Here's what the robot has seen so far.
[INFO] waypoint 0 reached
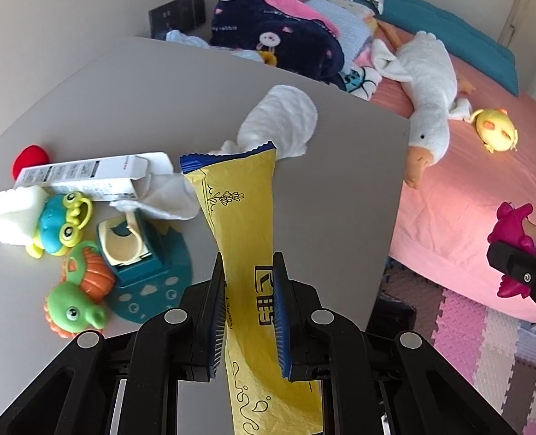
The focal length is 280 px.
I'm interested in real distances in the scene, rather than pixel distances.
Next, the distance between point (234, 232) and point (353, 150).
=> 22.6 centimetres.
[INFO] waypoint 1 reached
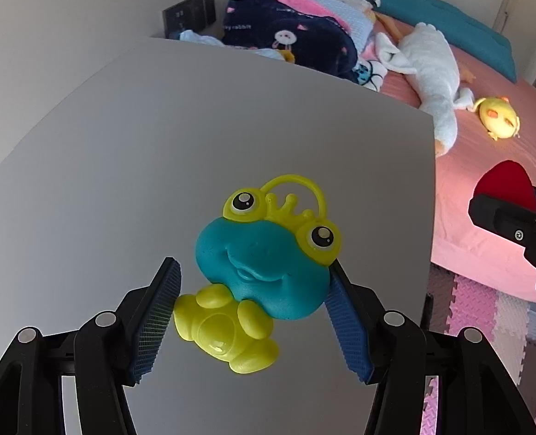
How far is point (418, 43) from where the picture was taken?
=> 81.6 centimetres.
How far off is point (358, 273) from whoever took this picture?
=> 21.9 centimetres.
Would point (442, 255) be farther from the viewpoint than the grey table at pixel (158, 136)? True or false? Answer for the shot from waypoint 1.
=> True.
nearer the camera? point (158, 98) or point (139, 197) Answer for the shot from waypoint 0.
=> Point (139, 197).
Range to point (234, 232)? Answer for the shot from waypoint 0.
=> 11.2 centimetres.
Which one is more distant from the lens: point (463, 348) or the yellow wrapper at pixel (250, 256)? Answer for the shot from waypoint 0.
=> Point (463, 348).
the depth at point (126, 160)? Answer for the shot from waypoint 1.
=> 25.7 centimetres.
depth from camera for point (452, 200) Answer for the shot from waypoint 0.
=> 71.2 centimetres.
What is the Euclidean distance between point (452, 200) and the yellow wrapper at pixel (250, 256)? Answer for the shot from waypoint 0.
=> 81.8 centimetres.
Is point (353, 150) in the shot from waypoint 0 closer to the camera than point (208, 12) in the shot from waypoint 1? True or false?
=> True.
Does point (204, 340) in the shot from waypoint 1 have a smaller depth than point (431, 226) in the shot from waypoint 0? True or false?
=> True.
